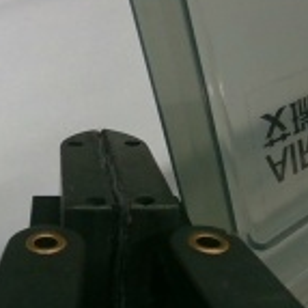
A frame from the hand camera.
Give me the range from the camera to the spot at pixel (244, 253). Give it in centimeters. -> 7.7
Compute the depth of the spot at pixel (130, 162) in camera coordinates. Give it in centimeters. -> 10.1
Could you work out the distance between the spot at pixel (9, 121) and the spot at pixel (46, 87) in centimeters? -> 2.2
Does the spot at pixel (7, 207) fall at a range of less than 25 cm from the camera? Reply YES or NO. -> YES
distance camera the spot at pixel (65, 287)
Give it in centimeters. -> 6.4
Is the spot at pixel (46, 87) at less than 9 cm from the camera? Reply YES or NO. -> NO
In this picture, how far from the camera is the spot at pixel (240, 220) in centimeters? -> 12.6
